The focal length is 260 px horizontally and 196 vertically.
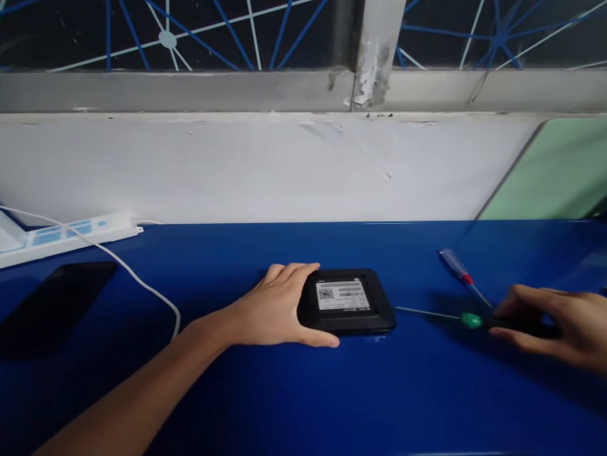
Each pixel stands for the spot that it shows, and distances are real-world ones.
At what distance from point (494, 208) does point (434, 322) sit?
0.36 meters

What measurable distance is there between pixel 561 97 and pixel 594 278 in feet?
1.85

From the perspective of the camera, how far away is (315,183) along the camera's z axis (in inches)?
17.56

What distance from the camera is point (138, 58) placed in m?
0.37

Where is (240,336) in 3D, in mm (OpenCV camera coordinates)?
(-58, 132, 237)

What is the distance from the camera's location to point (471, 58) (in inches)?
15.95

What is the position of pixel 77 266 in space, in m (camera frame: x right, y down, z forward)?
(-0.413, 0.093, 0.471)

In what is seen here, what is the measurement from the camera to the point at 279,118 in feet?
1.18

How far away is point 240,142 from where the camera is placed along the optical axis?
38.7 cm

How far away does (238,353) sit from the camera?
0.25m

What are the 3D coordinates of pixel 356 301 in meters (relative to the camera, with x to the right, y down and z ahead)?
(0.062, 0.113, 0.299)

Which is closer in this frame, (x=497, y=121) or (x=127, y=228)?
(x=497, y=121)

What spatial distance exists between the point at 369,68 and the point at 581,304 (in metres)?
0.44

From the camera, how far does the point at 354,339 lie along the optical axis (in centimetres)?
27.6

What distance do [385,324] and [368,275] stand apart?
3.19 inches

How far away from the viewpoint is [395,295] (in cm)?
36.5

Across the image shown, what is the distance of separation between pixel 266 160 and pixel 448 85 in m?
0.34

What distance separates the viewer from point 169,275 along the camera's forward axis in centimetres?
38.7

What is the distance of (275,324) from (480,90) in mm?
570
